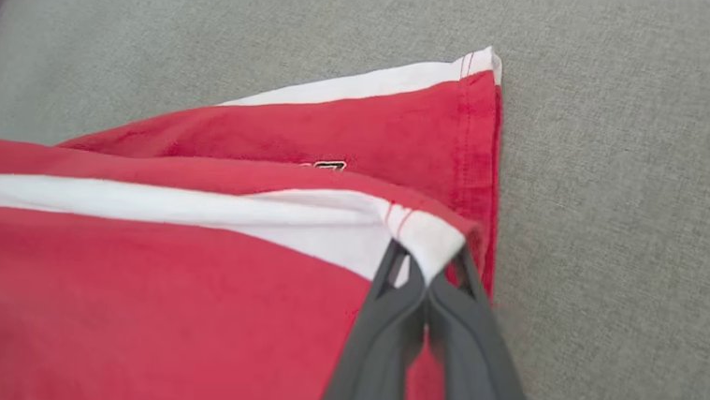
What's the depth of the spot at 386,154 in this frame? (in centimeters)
21.6 centimeters.

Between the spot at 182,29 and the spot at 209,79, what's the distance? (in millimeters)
61 millimeters.

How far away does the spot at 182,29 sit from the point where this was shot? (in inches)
13.4 inches.

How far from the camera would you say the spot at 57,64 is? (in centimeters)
38.7 centimeters.

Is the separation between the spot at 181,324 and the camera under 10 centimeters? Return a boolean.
False

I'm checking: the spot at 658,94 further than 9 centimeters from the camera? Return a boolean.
True

